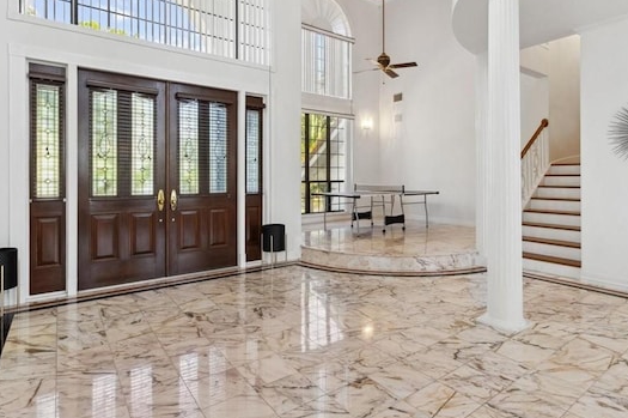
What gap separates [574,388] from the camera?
2.43 meters

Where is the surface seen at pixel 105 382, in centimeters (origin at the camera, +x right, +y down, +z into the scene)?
(-130, 109, 269)

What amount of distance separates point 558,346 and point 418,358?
1.13 m

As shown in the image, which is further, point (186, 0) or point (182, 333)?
point (186, 0)

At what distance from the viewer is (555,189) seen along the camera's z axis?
6.32 meters

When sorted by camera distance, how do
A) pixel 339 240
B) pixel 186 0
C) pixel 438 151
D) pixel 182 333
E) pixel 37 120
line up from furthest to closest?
pixel 438 151 → pixel 339 240 → pixel 186 0 → pixel 37 120 → pixel 182 333

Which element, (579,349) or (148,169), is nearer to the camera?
(579,349)

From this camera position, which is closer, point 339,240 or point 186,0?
point 186,0

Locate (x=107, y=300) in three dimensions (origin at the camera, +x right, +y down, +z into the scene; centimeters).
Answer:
(-215, 94, 444)

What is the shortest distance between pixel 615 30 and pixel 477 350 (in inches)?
155

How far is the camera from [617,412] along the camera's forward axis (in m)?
2.17

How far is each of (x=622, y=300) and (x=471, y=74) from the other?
5.42 meters

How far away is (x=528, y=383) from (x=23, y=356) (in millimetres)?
3482

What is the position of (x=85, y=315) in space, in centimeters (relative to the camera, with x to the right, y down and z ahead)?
(-212, 98, 398)

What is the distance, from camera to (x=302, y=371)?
2.76 m

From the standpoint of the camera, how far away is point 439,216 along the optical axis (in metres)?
8.92

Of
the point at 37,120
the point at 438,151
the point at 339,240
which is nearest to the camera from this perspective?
the point at 37,120

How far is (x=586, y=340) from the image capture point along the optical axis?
3.12 meters

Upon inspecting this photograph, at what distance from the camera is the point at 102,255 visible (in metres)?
4.77

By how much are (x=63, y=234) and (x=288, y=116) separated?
3160mm

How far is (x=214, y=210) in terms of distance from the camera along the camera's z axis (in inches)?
217

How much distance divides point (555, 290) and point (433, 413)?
10.1ft

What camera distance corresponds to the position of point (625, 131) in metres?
4.23
